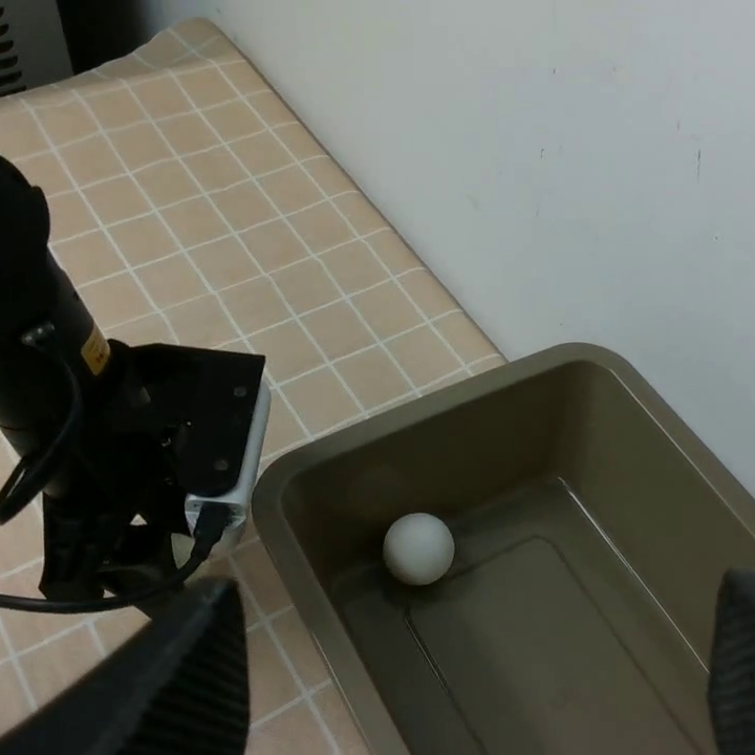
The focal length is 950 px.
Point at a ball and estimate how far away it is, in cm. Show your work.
Pixel: (418, 541)
Opposite edges: (402, 517), (435, 581)
Size in pixels = √((435 − 402)² + (581 − 517)²) = 72 px
Actual size ≈ 3.9 cm
Distance = focal length × actual size / size in pixels = 950 × 3.9 / 72 = 51.5 cm
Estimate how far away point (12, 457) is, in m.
0.57
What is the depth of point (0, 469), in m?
0.56
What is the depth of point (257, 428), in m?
0.42
